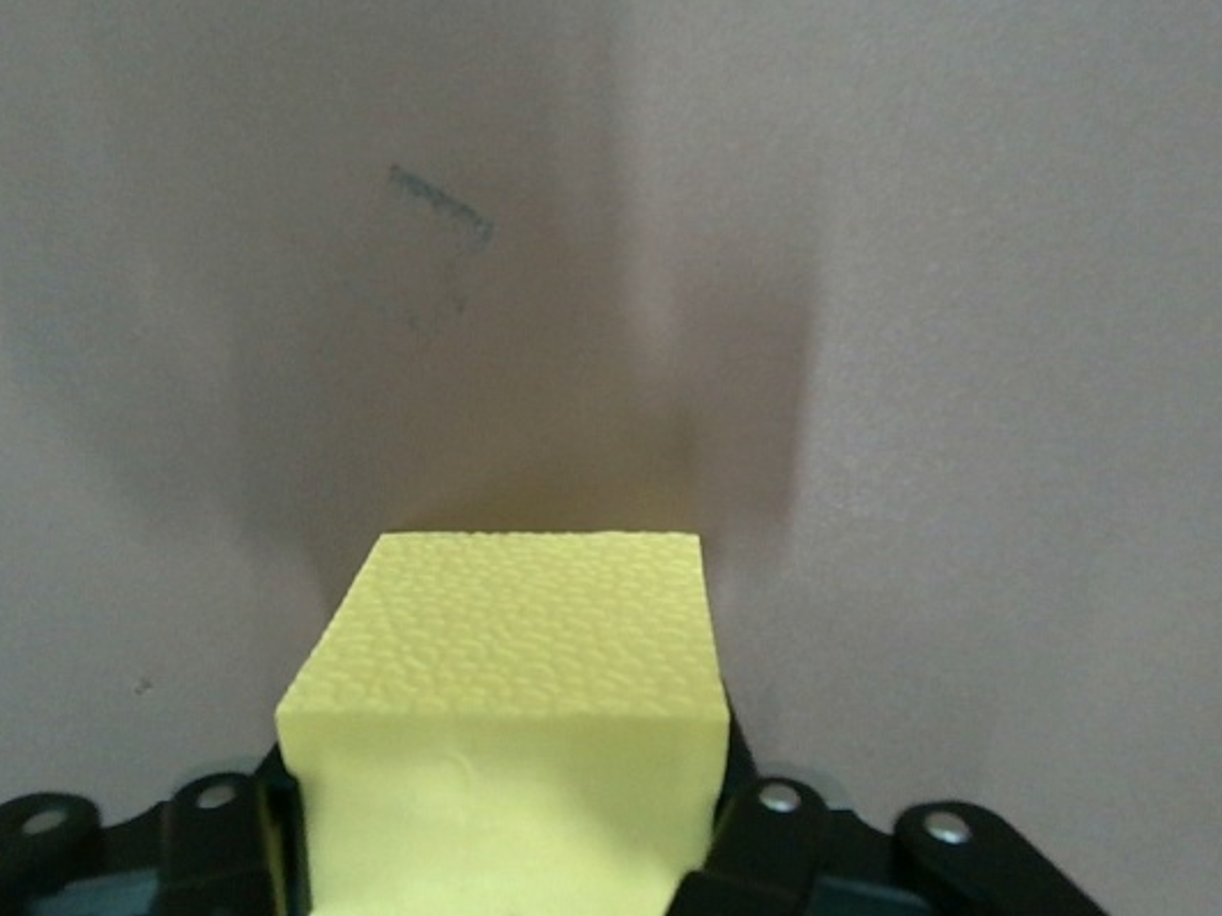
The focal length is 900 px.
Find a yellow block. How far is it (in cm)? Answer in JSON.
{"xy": [505, 716], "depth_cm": 11.8}
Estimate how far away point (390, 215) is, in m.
0.152
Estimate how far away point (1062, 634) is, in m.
0.169
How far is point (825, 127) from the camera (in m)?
0.144
